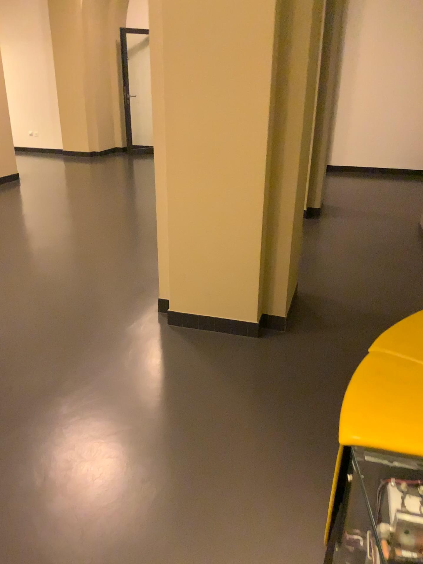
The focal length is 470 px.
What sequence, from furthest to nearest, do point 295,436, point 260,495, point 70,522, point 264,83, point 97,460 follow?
point 264,83
point 295,436
point 97,460
point 260,495
point 70,522

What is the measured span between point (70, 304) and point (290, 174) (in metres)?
1.65

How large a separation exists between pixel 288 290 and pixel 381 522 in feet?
5.29

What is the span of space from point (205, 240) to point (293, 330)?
76 cm

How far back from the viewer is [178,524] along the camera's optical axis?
1555 mm

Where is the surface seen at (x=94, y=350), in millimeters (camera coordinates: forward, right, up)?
(2561, -635, -408)

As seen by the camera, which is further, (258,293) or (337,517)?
(258,293)

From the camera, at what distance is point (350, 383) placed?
146cm

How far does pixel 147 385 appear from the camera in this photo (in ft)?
7.43

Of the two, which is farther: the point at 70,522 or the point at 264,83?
the point at 264,83

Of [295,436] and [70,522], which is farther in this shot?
[295,436]

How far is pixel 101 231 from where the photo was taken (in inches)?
174

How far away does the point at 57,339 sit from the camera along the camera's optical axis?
2.66 meters

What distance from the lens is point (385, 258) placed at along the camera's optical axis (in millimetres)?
3973

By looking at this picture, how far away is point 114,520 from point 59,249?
2.82 metres

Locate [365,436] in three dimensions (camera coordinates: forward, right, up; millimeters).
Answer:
(1253, 416, -430)

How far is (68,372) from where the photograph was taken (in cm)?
236

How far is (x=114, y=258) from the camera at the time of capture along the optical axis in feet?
12.6

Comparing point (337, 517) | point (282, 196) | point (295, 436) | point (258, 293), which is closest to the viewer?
point (337, 517)

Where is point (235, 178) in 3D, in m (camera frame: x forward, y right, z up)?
(2.40, 0.13, 0.50)

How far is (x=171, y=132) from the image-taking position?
96.3 inches

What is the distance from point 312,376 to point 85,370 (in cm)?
115

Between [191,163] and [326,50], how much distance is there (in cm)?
284
